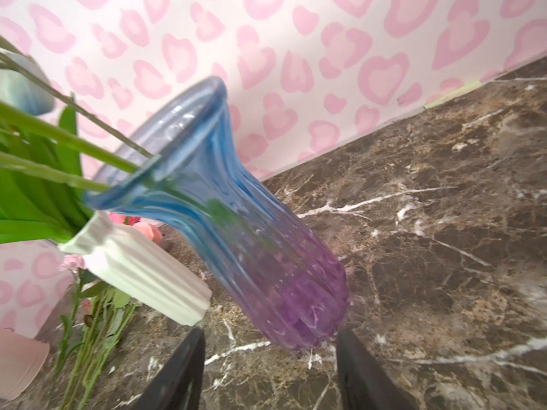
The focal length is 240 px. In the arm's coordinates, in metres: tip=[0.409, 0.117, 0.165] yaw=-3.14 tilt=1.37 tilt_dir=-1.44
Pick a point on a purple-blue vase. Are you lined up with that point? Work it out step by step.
Purple-blue vase: pixel (262, 256)
Spot straight below the gripper: below the picture
Offset right in the picture ≈ -0.023 m
Offset up in the picture ≈ 0.067 m
Picture right, in the arm's axes = (cos(yaw), sin(yaw)) = (cos(-3.14), sin(-3.14)) = (-1.000, -0.002)
Picture up, in the arm's axes = (-sin(yaw), cos(yaw)) = (0.002, -1.000)
Move = offset right × picture right + offset up × picture up = -0.023 × (-1.000, -0.002) + 0.067 × (0.002, -1.000) = (0.023, -0.067) m
Goal = tip + move = (0.409, 0.117) + (0.023, -0.067) = (0.432, 0.050) m
Length of the move = √(0.023² + (-0.067)²) = 0.071 m
Lined up (within 0.02 m)? 0.071 ≥ 0.02, so no
